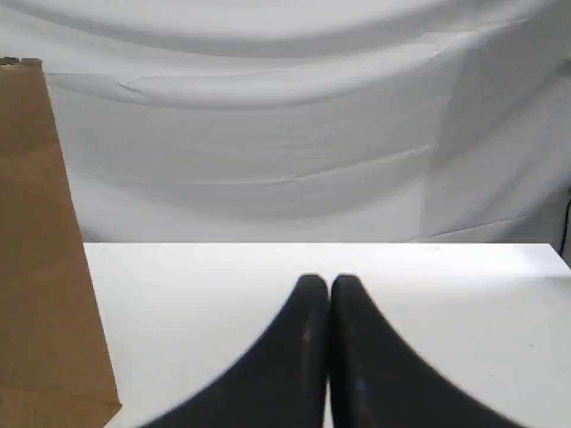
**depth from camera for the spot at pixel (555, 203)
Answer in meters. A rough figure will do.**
About 1.29 meters.

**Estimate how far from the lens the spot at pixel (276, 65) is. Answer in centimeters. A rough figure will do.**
Approximately 109 centimeters.

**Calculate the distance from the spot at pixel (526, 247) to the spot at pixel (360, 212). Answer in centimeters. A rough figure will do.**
Somewhere around 62 centimeters.

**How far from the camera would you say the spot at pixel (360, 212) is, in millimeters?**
Roughly 1302 millimeters.

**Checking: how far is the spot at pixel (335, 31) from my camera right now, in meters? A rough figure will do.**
1.05 meters, roughly.

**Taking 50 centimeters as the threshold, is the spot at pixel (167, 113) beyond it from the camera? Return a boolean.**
true

